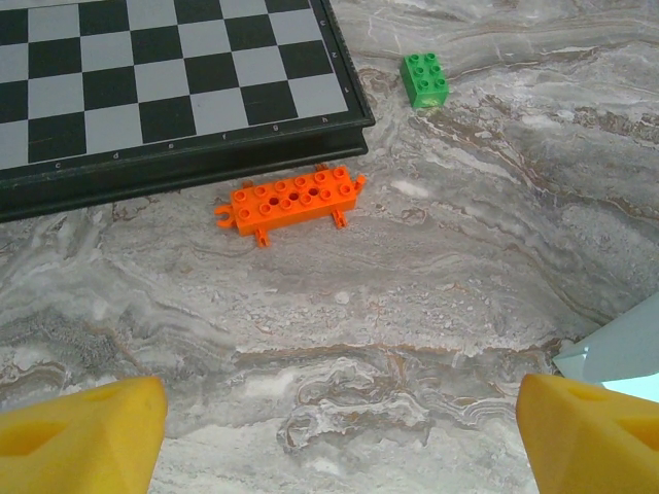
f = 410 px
Query: How much distance separates the camera from the spot at pixel (62, 211)?
Result: 317 millimeters
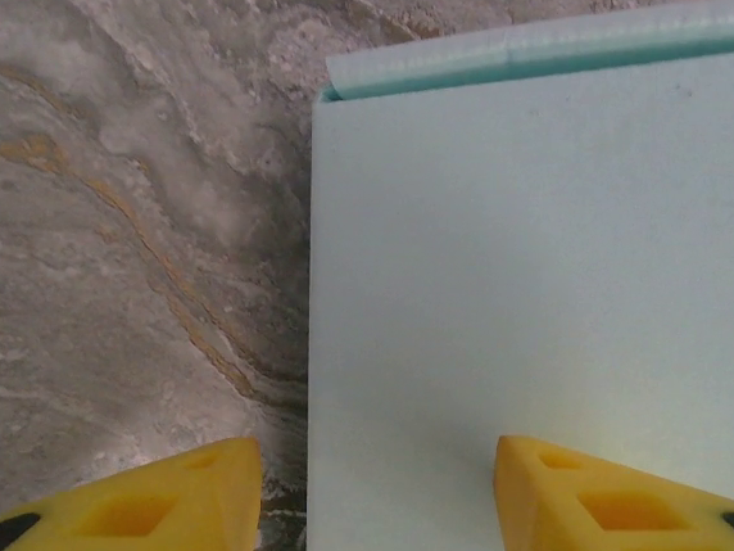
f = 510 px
Query: How much distance separates the camera from the spot at pixel (31, 407)?
Result: 93 millimeters
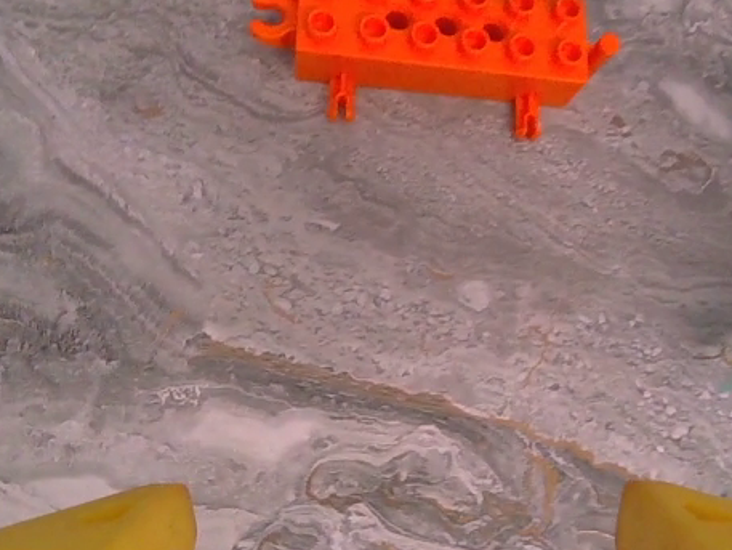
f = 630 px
Query: How much distance separates the camera from the spot at pixel (281, 382)?
Result: 193 millimeters
